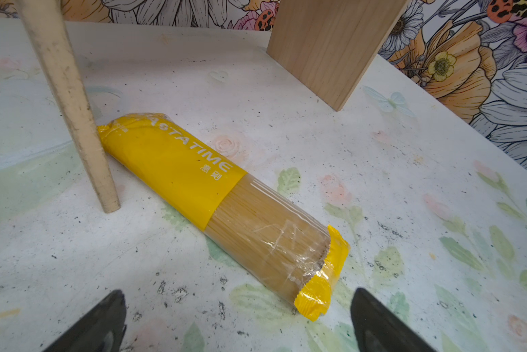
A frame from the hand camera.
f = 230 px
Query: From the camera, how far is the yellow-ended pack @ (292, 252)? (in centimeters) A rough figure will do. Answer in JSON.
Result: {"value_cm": 20}
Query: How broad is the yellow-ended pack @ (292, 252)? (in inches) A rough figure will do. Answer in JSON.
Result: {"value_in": 3}
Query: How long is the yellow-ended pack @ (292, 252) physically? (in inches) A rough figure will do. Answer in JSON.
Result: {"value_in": 10}
